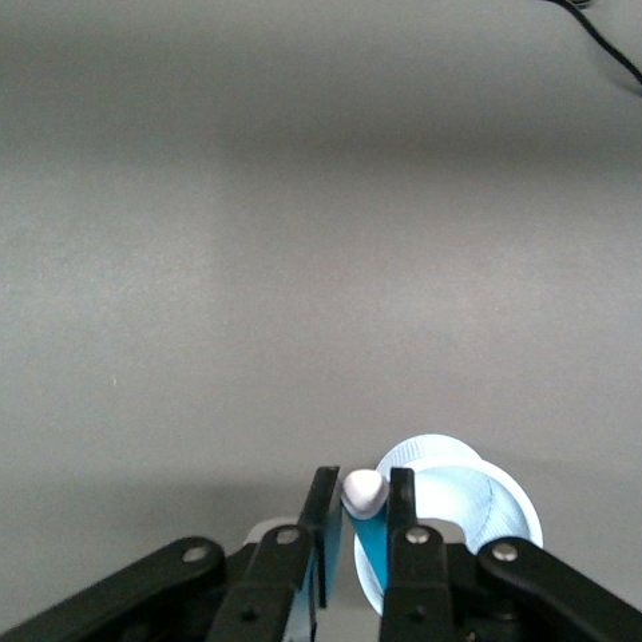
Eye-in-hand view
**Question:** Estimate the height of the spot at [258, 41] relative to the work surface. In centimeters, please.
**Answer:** 0.0 cm

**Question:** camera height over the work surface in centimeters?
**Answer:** 34.8 cm

